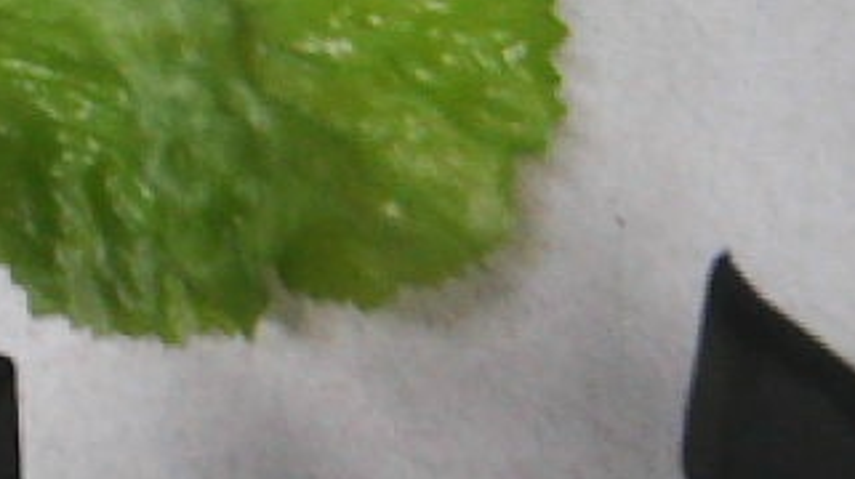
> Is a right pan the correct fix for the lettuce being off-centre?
no
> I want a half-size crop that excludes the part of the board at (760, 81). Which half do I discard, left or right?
right
